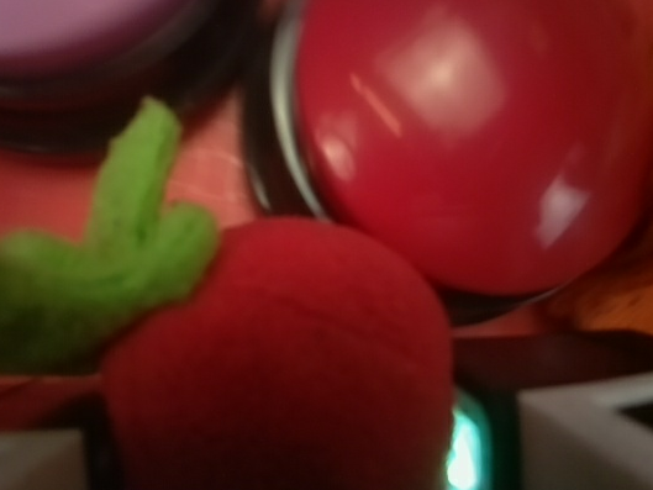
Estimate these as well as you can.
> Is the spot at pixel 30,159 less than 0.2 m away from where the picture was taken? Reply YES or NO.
YES.
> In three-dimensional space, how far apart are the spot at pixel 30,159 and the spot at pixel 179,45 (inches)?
Roughly 1.7 in.
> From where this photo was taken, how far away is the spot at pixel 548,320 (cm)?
Roughly 10.0 cm.
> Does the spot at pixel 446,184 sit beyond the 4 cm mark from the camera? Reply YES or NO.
YES.
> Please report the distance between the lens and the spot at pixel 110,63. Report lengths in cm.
Roughly 6.6 cm.
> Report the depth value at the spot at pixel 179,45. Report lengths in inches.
Roughly 2.8 in.
